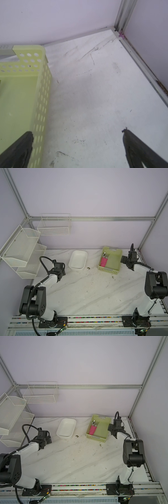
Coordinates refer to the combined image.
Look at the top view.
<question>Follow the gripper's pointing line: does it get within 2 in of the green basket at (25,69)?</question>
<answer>No</answer>
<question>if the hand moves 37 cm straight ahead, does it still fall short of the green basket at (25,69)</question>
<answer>No</answer>
